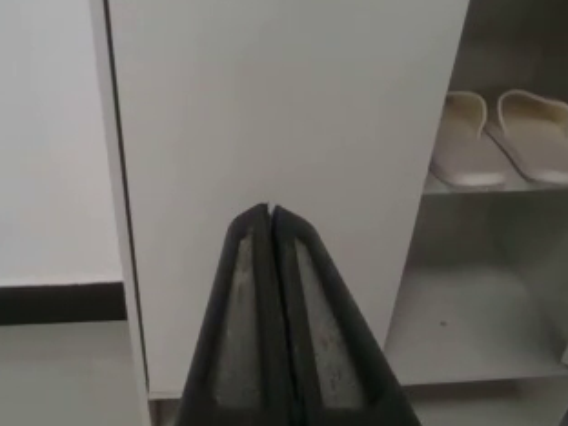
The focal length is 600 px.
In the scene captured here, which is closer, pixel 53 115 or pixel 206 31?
pixel 206 31

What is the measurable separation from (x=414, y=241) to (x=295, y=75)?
47.7 centimetres

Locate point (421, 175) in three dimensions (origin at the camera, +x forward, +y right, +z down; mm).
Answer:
(480, 105, -28)

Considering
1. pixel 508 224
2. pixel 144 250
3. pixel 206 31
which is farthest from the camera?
pixel 508 224

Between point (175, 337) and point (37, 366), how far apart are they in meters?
0.346

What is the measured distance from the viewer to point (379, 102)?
43.8 cm

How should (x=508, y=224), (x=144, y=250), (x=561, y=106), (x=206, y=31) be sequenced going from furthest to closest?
(x=508, y=224) → (x=561, y=106) → (x=144, y=250) → (x=206, y=31)

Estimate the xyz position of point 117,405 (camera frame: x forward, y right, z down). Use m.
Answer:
(0.739, -0.213, 0.246)

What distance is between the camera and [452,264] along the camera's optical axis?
81.1 cm

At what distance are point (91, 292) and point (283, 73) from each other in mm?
516

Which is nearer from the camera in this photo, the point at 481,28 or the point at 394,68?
the point at 394,68

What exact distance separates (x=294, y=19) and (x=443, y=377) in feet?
1.435

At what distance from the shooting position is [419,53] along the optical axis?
1.388 feet

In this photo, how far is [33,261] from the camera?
30.45 inches

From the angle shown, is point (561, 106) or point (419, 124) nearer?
point (419, 124)

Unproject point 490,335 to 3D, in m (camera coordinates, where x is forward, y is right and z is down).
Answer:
(0.716, 0.238, 0.143)

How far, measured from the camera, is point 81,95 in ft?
2.195

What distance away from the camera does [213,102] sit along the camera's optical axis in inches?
16.16

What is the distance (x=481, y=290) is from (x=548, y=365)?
12.4cm

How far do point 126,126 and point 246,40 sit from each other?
0.322 feet

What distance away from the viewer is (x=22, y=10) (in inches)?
24.06

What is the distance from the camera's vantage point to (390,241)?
0.513 m

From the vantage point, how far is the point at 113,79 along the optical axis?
15.19 inches
